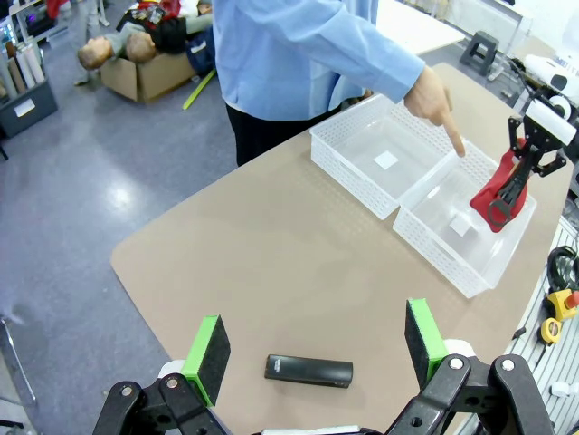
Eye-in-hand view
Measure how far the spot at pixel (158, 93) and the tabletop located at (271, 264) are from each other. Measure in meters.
~2.04 metres

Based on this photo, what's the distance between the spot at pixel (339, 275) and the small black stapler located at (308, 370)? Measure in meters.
~0.17 metres

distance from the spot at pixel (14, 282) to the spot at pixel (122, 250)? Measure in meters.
~1.46 metres

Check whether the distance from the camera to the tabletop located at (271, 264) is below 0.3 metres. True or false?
false

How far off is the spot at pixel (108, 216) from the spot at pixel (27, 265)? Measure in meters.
~0.56 metres

